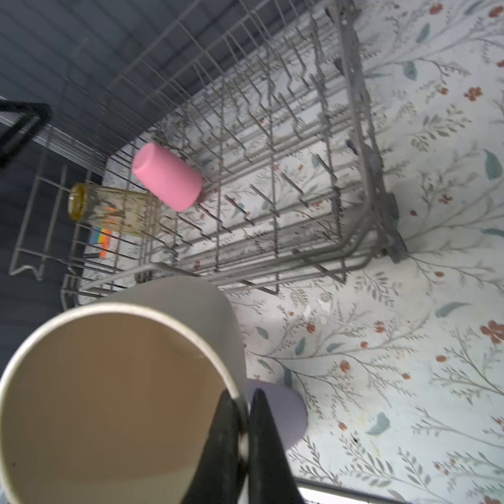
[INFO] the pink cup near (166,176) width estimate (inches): 2.8
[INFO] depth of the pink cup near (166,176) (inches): 18.7
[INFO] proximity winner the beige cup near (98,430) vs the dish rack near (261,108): beige cup
